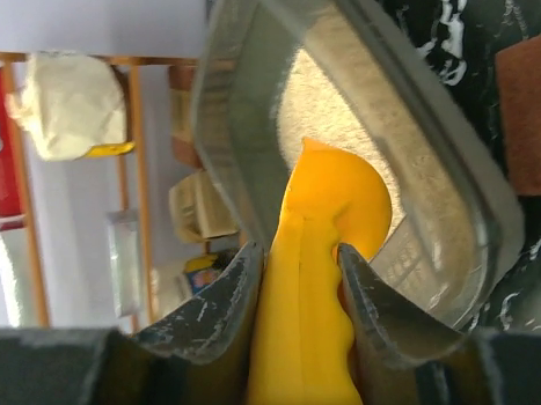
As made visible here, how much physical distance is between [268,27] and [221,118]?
117 millimetres

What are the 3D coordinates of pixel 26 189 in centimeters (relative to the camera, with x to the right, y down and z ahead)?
(-31.4, -1.7, 61.0)

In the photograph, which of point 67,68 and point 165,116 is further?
point 165,116

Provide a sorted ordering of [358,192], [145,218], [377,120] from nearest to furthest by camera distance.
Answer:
1. [358,192]
2. [377,120]
3. [145,218]

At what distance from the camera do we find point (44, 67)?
0.556 meters

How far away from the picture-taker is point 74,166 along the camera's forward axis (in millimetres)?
774

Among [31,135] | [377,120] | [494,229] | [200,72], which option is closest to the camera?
[494,229]

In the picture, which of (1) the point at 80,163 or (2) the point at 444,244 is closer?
(2) the point at 444,244

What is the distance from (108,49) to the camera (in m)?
0.747

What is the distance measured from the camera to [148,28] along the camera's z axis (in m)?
0.763

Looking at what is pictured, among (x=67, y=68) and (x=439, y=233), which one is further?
(x=67, y=68)

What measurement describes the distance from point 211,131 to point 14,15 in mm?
392

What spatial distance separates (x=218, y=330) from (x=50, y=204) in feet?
2.554

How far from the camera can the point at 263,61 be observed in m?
0.514

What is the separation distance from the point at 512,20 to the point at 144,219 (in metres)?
0.506

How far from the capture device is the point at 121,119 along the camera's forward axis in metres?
0.601

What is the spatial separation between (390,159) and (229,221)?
44.5cm

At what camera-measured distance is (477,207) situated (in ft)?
0.819

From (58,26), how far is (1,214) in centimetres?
29.8

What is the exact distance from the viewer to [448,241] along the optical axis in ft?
0.832

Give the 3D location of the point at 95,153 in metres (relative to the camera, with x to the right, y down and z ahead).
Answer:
(-0.229, -0.065, 0.615)

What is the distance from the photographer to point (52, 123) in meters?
0.559

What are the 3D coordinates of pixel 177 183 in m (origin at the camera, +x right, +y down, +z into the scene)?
(-0.166, -0.035, 0.841)
